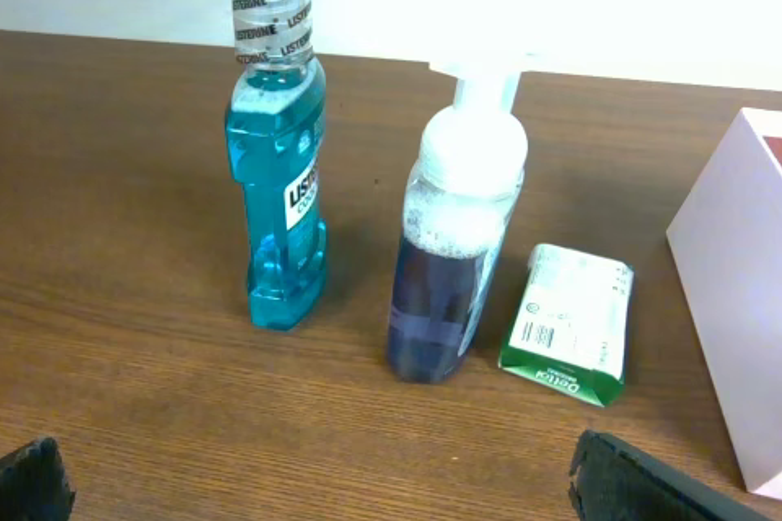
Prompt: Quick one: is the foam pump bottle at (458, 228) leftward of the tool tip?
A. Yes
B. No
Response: B.

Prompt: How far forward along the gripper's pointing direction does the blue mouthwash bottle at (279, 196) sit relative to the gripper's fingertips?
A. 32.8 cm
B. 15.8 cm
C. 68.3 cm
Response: B.

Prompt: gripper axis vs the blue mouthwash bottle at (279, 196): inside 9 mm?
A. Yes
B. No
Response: B.

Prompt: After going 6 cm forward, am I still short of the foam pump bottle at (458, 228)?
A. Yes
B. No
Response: A.

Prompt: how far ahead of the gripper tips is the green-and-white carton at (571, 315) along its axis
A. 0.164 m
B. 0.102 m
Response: A.

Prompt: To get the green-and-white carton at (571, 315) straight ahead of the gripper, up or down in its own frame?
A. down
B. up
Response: A.

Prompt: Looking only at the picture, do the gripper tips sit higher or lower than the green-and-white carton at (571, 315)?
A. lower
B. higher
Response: A.

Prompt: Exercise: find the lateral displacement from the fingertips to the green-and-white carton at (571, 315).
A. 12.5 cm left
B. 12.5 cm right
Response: B.

